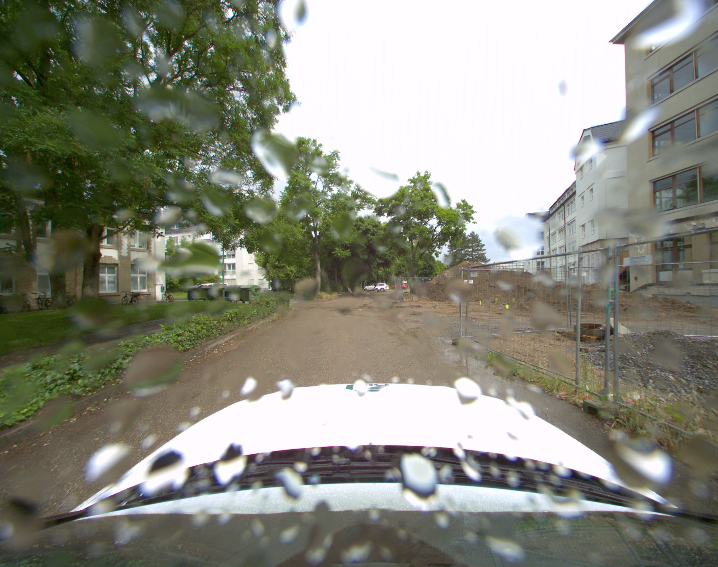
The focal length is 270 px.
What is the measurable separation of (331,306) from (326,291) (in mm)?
9012

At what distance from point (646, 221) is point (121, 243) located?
1612 inches

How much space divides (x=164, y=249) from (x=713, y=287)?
4089cm

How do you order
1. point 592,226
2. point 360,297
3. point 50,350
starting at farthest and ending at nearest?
point 592,226 → point 360,297 → point 50,350

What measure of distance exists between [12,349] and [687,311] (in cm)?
2376

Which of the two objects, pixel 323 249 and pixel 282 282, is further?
pixel 282 282

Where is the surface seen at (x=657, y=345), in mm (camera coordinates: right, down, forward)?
(5630, 1214, 5156)

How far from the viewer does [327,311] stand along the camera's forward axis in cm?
1587

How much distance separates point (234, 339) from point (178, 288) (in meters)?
38.1

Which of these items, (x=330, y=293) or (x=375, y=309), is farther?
(x=330, y=293)

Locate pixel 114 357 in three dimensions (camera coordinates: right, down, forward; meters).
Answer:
(-3.79, 1.12, 4.07)

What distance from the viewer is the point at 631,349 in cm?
520

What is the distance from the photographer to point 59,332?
8044 millimetres

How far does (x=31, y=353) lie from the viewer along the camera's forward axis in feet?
18.9

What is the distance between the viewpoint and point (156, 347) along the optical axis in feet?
15.6

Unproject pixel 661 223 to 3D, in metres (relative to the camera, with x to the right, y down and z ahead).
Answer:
(21.64, -4.21, 19.54)

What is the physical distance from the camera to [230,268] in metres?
52.6

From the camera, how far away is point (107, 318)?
10379 mm

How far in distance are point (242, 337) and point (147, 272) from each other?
21.8m

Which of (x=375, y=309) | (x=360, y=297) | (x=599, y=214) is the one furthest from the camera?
(x=599, y=214)

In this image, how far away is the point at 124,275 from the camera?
21694 millimetres

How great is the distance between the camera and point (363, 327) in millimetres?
10340

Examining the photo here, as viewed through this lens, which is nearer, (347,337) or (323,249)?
(347,337)
